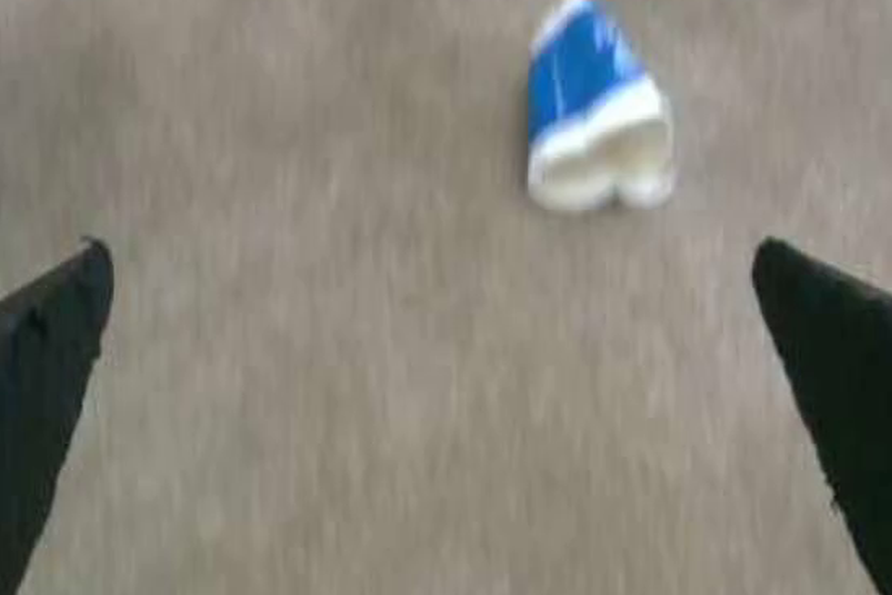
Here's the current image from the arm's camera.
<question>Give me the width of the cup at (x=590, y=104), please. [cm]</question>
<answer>About 9.9 centimeters</answer>
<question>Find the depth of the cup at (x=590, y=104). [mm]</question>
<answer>About 524 millimeters</answer>
